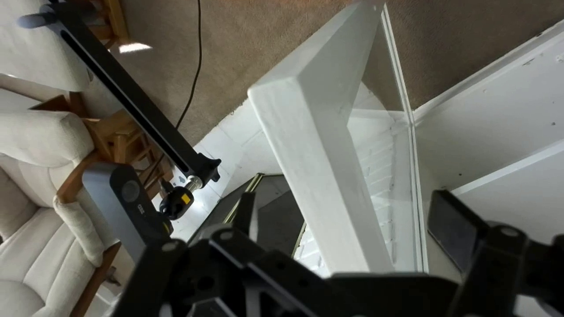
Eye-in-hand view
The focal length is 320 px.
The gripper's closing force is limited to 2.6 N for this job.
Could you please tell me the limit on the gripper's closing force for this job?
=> The gripper's closing force is limited to 2.6 N.
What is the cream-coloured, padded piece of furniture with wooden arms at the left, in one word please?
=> Chair
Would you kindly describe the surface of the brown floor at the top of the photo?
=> Plain, carpet-like texture
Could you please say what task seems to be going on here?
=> A gripper seems to be handling or approaching a long white panel or board.
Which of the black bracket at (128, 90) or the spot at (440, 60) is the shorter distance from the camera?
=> The black bracket at (128, 90).
